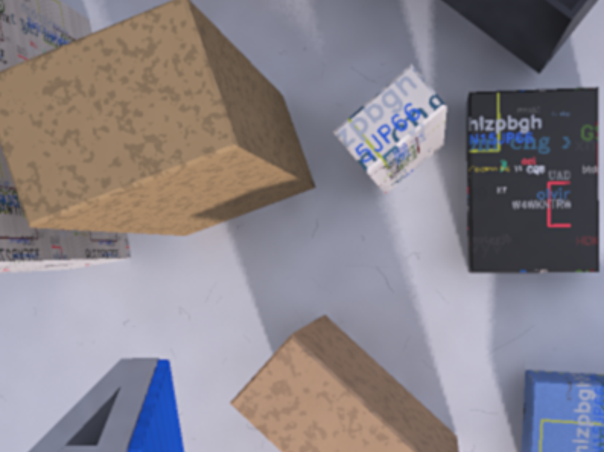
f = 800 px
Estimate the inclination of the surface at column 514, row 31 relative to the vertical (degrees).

0

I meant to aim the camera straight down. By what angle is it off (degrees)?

10

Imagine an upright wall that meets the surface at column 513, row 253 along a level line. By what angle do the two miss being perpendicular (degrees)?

0

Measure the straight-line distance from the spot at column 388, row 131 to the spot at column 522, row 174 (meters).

0.066

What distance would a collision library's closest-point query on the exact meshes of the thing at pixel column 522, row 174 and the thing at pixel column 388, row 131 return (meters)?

0.008

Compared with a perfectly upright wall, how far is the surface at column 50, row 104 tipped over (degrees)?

90

